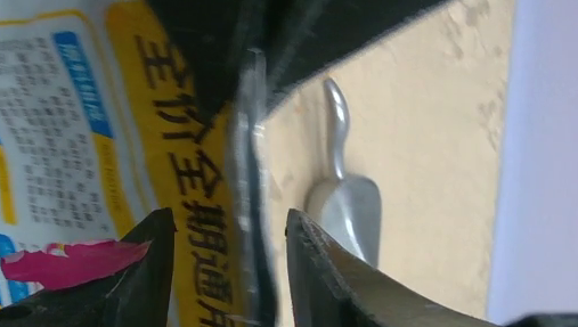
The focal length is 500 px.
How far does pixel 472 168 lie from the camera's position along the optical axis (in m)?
0.653

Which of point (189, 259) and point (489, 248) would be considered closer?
point (189, 259)

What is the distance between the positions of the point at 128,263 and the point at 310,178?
39.7 centimetres

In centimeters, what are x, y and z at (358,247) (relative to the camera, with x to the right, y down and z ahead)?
(6.9, 8.6, 51.7)

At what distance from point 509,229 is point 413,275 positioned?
0.616ft

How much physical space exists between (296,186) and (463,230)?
293 millimetres

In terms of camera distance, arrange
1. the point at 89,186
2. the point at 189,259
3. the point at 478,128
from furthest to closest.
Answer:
the point at 478,128
the point at 89,186
the point at 189,259

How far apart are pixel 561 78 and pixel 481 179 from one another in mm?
155

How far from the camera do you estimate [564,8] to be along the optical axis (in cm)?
63.2

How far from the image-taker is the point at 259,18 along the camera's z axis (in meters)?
0.072

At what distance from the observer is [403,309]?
0.267 feet

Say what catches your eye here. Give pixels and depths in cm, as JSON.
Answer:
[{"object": "bag", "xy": [38, 131], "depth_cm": 16.1}]

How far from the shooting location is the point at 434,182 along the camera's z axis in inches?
24.11

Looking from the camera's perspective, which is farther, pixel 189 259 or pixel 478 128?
pixel 478 128

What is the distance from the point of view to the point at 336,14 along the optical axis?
0.067 metres

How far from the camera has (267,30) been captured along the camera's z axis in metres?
0.075

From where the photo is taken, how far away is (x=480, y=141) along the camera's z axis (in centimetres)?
65.4

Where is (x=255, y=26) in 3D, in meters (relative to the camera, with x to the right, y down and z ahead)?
(-0.005, -0.020, 0.073)
